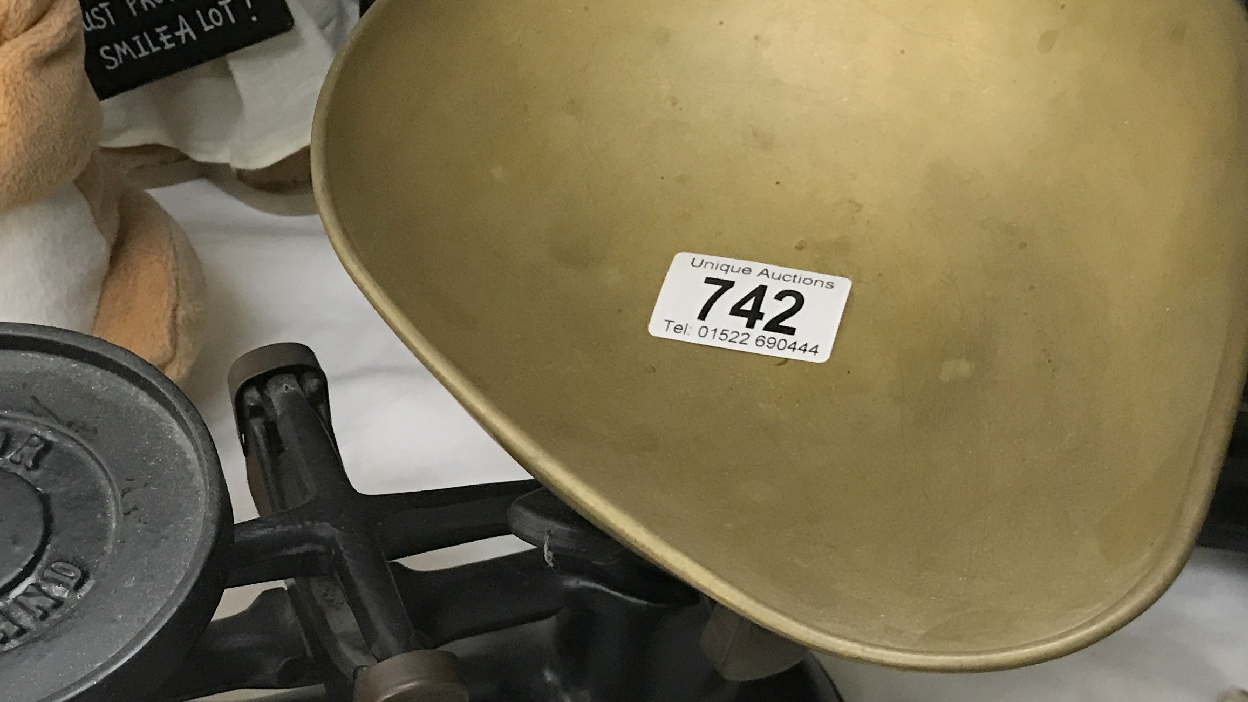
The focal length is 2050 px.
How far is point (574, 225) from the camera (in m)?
0.516
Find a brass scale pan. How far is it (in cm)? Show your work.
Position in the image: (863, 164)
Opposite edges: (354, 33), (1235, 392)
Apparent size = sqrt((1235 - 354)^2 + (392 - 33)^2) = 951 px
Physical size ≈ 23.0 cm
Distance from the camera = focal length * physical size / apparent size = 2050 * 23.0 / 951 = 49.6 cm
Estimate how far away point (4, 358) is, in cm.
46.1
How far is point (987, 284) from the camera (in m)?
0.496
